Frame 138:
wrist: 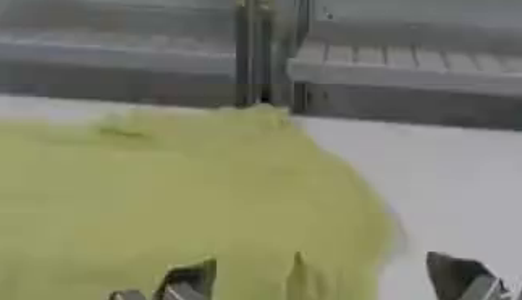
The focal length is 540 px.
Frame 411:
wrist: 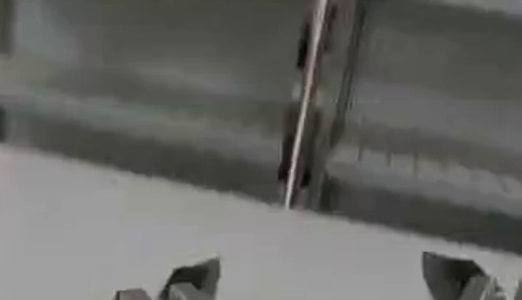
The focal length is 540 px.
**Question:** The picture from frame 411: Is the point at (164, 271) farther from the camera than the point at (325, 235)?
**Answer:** No.

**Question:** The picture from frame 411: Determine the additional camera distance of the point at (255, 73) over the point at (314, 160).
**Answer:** 443 millimetres.

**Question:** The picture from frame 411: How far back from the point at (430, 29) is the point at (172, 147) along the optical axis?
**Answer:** 205 millimetres.

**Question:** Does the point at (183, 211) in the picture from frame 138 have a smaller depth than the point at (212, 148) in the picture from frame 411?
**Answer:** Yes.

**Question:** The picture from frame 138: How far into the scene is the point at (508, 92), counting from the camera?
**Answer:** 931 millimetres.

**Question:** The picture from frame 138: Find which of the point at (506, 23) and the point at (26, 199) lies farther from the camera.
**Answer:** The point at (506, 23).

